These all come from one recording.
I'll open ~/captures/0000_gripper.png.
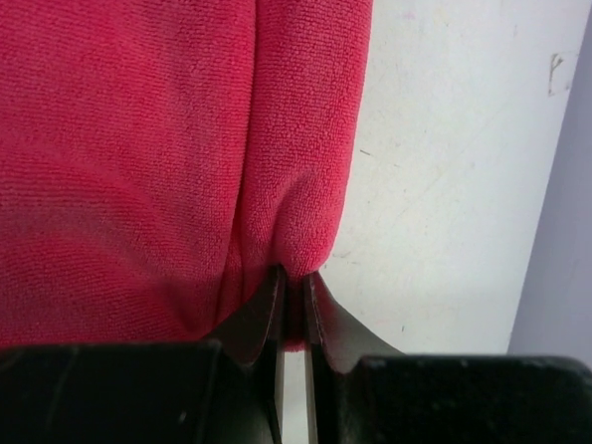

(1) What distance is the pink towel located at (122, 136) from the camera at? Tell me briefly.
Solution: I'd say 10.9 cm.
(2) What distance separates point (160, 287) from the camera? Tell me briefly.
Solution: That's 12.5 cm.
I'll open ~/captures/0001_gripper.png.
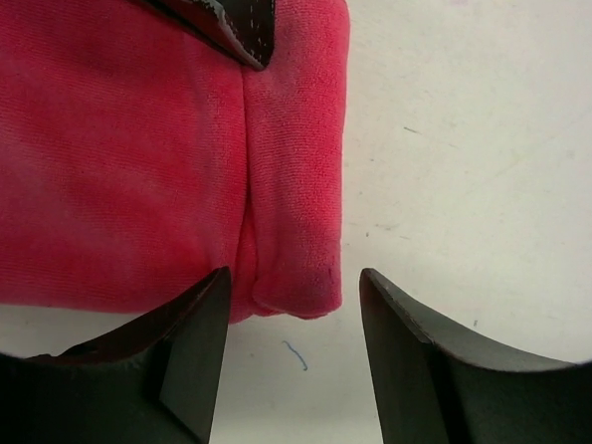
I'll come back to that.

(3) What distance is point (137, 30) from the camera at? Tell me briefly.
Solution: Its depth is about 15.5 cm.
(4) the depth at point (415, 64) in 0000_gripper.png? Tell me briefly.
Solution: Approximately 23.8 cm.
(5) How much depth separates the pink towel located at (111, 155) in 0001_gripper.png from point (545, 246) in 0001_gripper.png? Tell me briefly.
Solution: 13.2 cm.
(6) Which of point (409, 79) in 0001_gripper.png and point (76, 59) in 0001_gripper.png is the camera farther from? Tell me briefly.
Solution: Point (409, 79) in 0001_gripper.png is the more distant one.
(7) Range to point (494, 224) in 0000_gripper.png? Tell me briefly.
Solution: 38.7 cm.
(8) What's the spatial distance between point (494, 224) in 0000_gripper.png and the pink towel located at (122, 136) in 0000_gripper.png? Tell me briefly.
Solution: Looks like 37.2 cm.
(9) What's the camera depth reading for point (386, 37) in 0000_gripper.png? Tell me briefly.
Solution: 21.4 cm from the camera.
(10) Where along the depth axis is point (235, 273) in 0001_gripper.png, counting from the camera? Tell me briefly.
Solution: Maybe 17.4 cm.
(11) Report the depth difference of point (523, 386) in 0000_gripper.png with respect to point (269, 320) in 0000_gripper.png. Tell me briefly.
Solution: Just about -6.2 cm.
